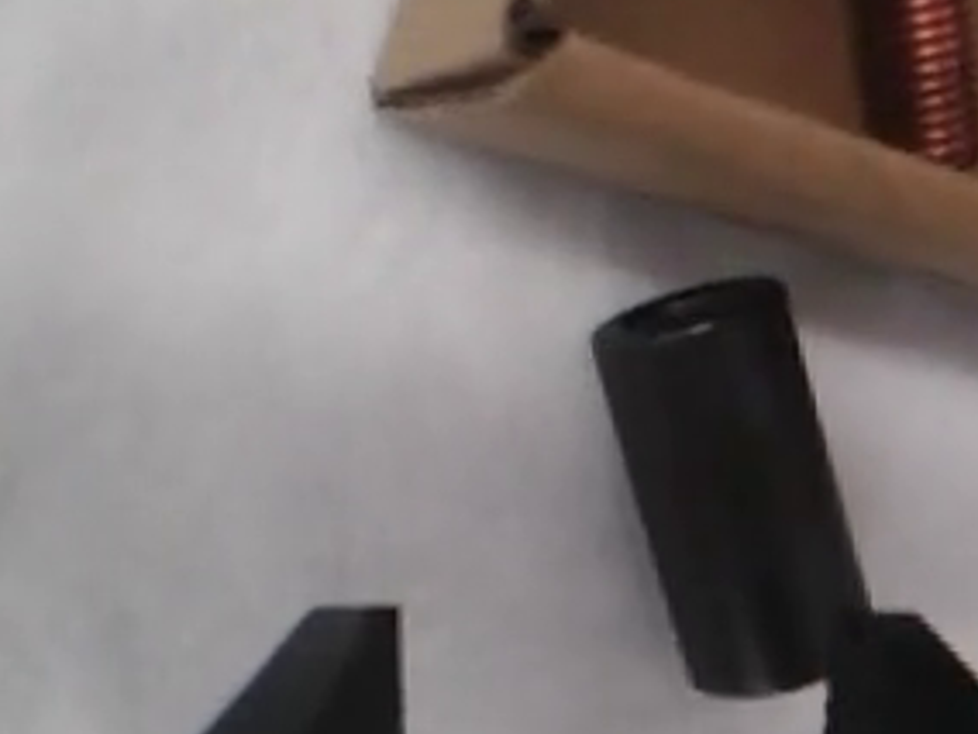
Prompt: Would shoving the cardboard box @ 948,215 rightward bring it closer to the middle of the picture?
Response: no

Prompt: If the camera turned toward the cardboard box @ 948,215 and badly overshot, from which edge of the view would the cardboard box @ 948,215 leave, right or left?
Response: left

